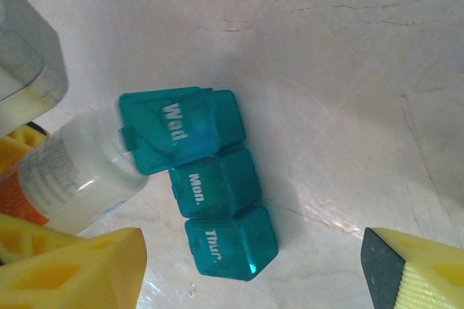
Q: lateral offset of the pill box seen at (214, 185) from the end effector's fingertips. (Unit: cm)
About 1.7 cm to the left.
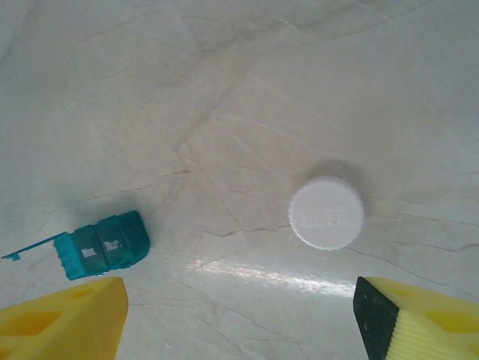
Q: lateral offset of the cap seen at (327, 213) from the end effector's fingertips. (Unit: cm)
About 4.9 cm to the right.
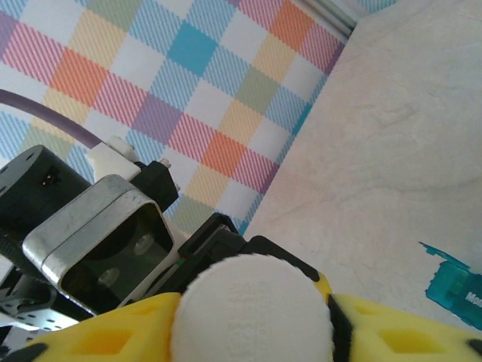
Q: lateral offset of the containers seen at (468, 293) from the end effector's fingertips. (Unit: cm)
About 17.9 cm to the right.
